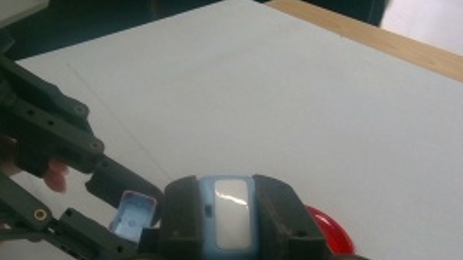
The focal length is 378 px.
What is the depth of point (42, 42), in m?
0.986
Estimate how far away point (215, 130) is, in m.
0.333
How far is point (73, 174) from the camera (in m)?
0.304
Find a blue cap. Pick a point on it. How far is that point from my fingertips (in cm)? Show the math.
Where the fingertips would meet: pixel (221, 208), depth ≈ 11.2 cm
Blue cap: pixel (134, 214), depth ≈ 17.9 cm
Forward = object depth - fingertip depth = 17.9 - 11.2 = 6.7 cm
Right of the fingertips ≈ -3.6 cm
Down from the fingertips ≈ 0.6 cm
Straight-line distance = sqrt(forward^2 + right^2 + down^2) = sqrt(6.7^2 + (-3.6)^2 + 0.6^2) = 7.6 cm
